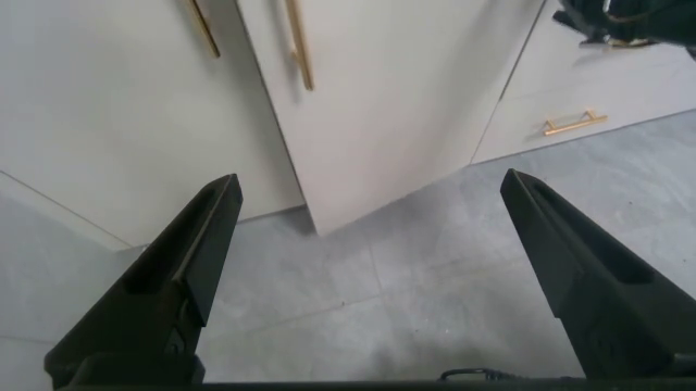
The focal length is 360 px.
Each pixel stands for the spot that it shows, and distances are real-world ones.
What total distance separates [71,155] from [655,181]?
1.280 m

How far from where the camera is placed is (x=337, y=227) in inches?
35.67

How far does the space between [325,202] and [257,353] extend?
36.7 centimetres

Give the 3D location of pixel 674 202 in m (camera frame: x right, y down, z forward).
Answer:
(0.851, 0.013, 0.885)

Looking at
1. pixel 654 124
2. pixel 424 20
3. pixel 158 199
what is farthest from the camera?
pixel 654 124

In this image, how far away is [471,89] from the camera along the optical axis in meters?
0.601

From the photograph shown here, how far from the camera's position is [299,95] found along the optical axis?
1.659 feet

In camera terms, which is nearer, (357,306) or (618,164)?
(357,306)

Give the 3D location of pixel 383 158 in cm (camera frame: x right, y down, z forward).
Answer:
(8.0, -8.2, 71.9)

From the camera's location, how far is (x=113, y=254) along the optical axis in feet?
2.501

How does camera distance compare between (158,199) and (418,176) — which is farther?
(418,176)

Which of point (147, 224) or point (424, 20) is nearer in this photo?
point (424, 20)

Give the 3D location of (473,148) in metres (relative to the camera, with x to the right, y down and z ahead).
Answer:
(0.287, -0.110, 0.776)

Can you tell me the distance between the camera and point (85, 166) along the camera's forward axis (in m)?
0.521

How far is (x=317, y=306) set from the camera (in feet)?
2.665

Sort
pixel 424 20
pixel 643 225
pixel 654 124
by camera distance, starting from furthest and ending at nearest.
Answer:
1. pixel 654 124
2. pixel 643 225
3. pixel 424 20

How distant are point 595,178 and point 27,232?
4.050 ft

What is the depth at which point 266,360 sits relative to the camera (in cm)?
76.4

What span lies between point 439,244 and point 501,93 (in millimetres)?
387

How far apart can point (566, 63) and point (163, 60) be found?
0.626m

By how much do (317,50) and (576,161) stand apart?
2.750 ft

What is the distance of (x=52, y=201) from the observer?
575 mm

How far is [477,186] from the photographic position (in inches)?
36.60
